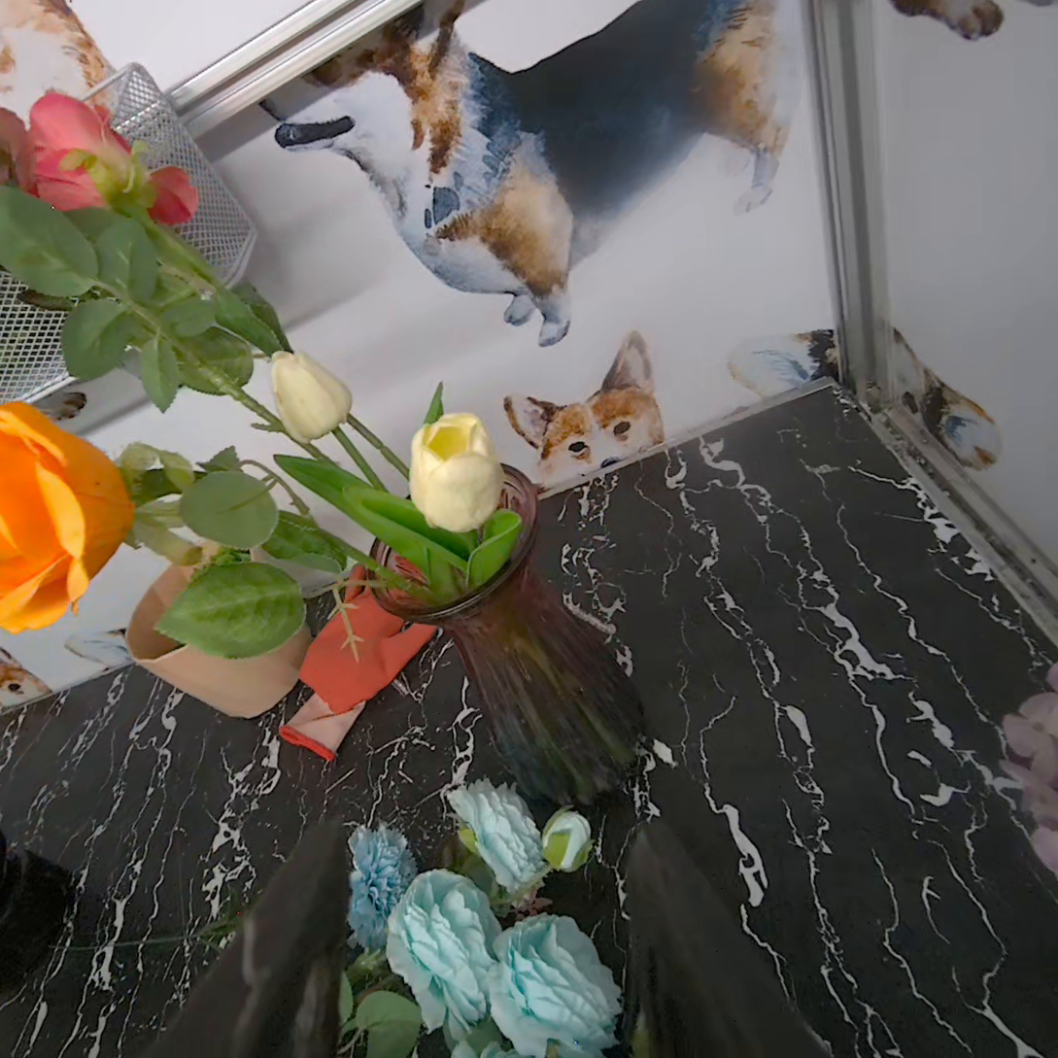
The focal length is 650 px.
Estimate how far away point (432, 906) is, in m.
0.361
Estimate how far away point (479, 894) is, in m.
0.379
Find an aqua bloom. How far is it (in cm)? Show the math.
Location: (551, 982)
Edge pixels: (490, 986), (617, 986)
Span in pixels = 617 − 490 = 127 px
Actual span ≈ 6.6 cm
Distance from the camera = focal length × actual span / span in pixels = 650 × 6.6 / 127 = 33.8 cm
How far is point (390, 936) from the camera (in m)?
0.354
